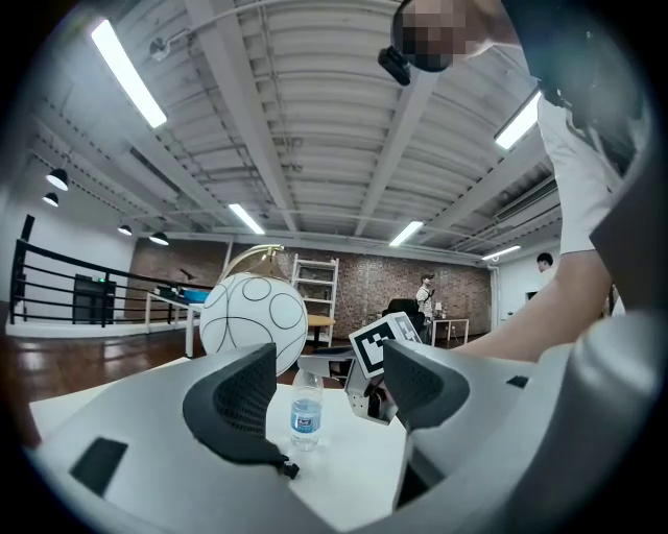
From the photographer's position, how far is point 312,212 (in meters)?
2.906

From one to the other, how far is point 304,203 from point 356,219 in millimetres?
1282

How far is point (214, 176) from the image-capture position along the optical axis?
2.357m

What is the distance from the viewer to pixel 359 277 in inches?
168.61

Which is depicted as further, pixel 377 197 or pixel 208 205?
pixel 208 205

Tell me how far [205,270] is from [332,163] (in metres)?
4.637

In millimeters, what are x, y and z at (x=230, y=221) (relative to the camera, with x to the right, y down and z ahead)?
(-2694, -1135, 3745)

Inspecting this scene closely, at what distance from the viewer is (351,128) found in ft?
5.054

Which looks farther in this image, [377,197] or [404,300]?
[377,197]

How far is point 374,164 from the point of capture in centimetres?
205.4

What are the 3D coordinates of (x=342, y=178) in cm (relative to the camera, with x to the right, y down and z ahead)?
(20.3, -143.0, 245.6)

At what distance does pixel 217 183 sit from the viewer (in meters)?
2.540

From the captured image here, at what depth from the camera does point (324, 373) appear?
229 mm

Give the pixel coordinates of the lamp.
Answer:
[253,320]

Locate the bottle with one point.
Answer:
(305, 409)

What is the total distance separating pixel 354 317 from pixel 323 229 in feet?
8.459

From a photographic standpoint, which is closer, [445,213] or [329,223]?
[445,213]

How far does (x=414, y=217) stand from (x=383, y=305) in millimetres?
2422

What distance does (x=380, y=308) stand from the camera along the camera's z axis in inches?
162.90
